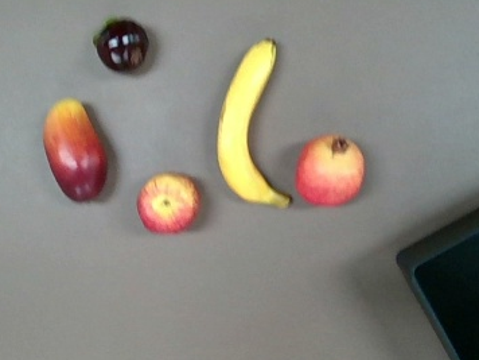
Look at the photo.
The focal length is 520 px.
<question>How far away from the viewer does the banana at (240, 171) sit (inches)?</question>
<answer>23.6 inches</answer>
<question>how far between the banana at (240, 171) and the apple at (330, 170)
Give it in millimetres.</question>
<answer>103 millimetres</answer>
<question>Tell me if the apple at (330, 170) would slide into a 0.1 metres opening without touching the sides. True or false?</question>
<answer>true</answer>
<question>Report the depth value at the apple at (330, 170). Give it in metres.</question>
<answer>0.555 metres</answer>
